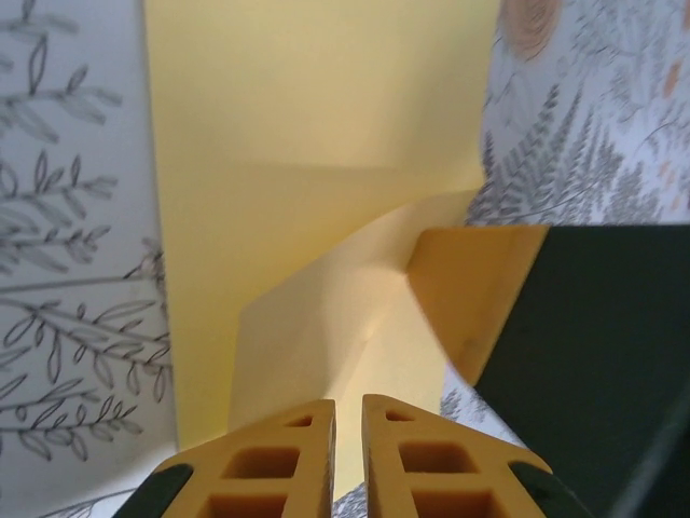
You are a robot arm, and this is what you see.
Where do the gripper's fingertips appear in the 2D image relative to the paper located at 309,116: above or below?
Below

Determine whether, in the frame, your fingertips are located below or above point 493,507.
Above

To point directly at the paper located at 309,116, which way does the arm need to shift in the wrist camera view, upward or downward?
Up

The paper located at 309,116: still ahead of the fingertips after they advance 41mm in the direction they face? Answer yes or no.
No

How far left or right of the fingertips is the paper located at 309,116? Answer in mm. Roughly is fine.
Left 9mm

